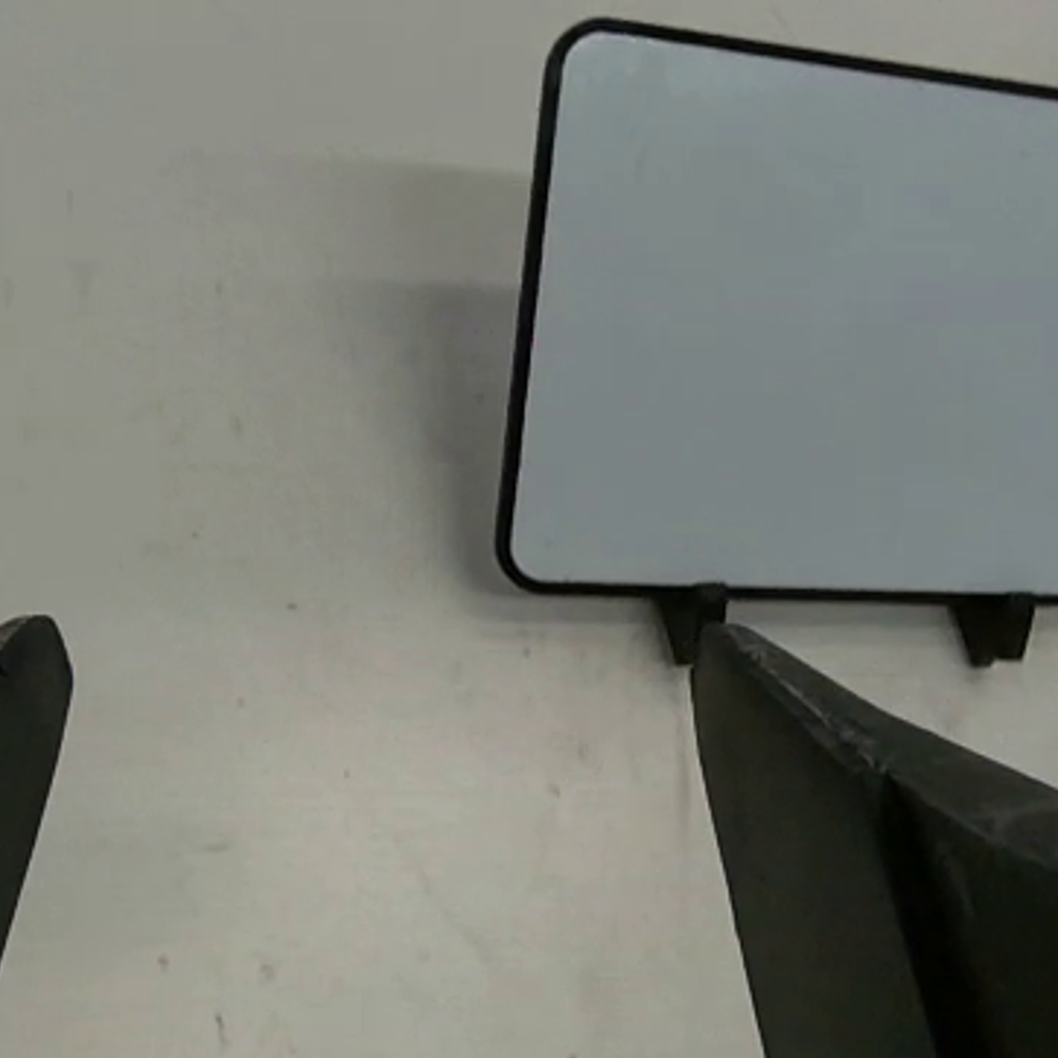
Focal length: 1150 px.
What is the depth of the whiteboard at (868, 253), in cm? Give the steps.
Physical size ≈ 20.2 cm
Opposite edges: (818, 590), (896, 68)
Size in pixels = √((896 − 818)² + (590 − 68)²) = 528 px
Depth = focal length × physical size ÷ size in pixels = 1150 × 20.2 ÷ 528 = 44.0 cm
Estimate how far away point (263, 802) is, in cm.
40.9
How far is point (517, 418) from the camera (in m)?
0.42
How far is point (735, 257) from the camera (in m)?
0.43
